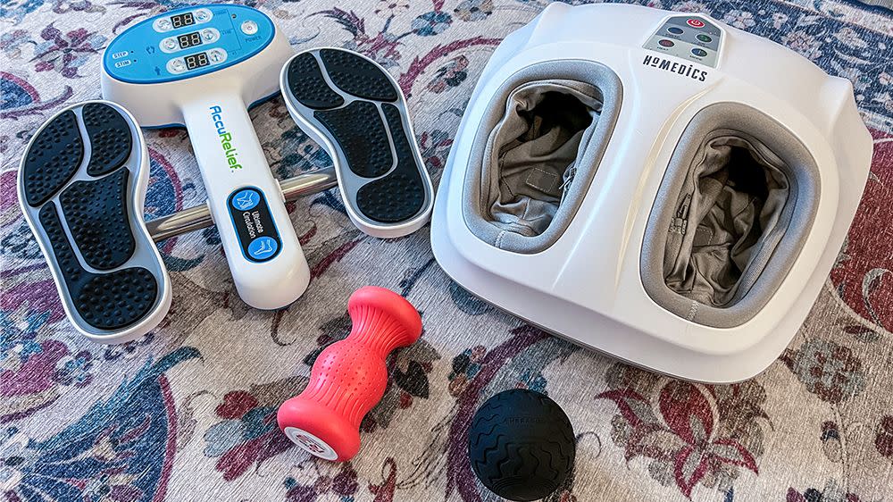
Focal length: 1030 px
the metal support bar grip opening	2.0 centimetres.
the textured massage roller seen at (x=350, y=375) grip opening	6.4 centimetres.
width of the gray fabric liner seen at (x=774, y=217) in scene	13.8 centimetres.
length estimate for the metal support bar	18.9 centimetres.
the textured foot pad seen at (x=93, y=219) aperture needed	10.4 centimetres.
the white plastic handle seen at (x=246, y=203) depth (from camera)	99.5 centimetres.
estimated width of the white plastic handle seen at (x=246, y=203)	7.0 centimetres.
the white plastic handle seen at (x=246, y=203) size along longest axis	21.6 centimetres.
